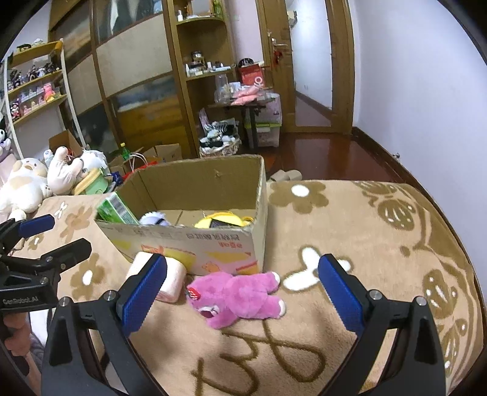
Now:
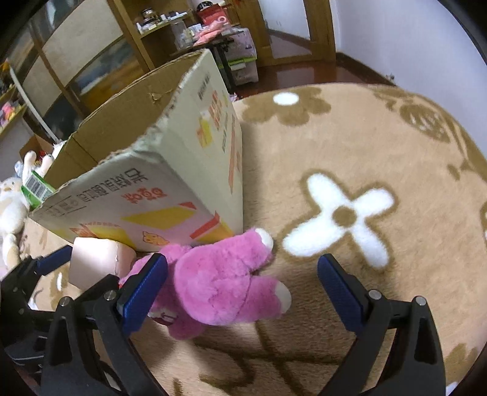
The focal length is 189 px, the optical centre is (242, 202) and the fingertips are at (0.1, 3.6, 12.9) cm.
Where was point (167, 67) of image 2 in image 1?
[232, 158]
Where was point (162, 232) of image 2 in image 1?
[221, 264]
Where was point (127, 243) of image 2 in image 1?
[186, 266]
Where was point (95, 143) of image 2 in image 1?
[156, 185]
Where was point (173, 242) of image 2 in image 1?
[222, 271]
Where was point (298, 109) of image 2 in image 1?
[306, 201]
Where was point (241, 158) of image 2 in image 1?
[266, 230]
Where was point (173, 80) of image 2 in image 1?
[235, 168]
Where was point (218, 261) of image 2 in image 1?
[254, 283]
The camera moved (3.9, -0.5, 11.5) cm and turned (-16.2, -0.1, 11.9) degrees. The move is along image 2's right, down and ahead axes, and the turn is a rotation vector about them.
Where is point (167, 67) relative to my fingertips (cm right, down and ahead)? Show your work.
Same point in image 1: (232, 158)
Lens distortion: too large to triangulate
Depth by eye ≈ 14.1 cm
Right of the camera ≈ -7.5 cm
Down from the camera ≈ -13.4 cm
Offset = (right, down, depth) − fingertips = (-7.5, -13.4, 14.1) − (0.1, 3.6, 12.9) = (-7.6, -17.0, 1.2) cm
If I closed now, would that point be between the fingertips? no
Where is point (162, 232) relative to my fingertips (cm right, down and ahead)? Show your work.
Same point in image 1: (221, 264)
Lens distortion: too large to triangulate
Depth by eye ≈ 11.8 cm
Right of the camera ≈ -5.5 cm
Down from the camera ≈ 2.0 cm
Offset = (right, down, depth) − fingertips = (-5.5, 2.0, 11.8) − (0.1, 3.6, 12.9) = (-5.6, -1.6, -1.1) cm
If I closed now, would that point be between the fingertips? no
